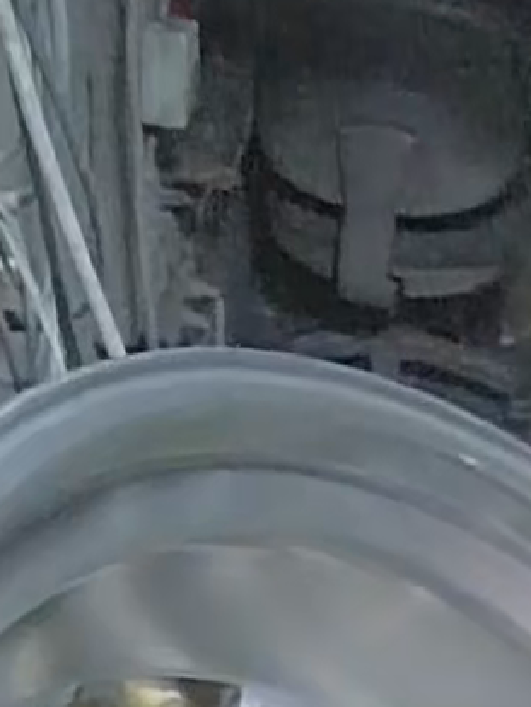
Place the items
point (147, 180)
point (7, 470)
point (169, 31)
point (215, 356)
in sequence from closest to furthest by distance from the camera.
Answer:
point (7, 470)
point (215, 356)
point (169, 31)
point (147, 180)

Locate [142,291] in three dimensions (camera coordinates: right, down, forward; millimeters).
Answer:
(-134, -68, 1404)

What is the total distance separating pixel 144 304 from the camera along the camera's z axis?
141.8cm

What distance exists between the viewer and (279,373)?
0.454m

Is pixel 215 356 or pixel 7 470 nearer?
pixel 7 470

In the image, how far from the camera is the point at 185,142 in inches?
51.57

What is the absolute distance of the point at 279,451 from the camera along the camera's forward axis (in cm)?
47.0

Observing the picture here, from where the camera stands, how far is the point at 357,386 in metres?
0.478

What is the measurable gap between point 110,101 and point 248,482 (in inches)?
31.18

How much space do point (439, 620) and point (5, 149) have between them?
40.3cm

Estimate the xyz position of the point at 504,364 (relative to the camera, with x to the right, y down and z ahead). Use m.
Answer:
(0.391, 0.018, 2.130)

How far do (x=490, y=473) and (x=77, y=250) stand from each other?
0.235m

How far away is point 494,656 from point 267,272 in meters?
1.244

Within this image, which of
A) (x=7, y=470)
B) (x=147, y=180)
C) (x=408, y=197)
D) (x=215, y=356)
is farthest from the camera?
(x=408, y=197)

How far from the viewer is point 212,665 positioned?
1.699 ft

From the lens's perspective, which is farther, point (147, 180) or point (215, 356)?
point (147, 180)

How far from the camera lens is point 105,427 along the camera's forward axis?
393 mm

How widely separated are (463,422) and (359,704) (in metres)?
0.130

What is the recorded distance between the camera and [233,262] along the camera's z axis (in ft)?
5.412

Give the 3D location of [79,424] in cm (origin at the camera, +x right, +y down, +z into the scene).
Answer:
(-5.5, 2.1, 37.9)

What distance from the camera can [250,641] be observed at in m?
0.514

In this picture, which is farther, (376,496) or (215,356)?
(376,496)

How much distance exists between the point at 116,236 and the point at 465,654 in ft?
2.828
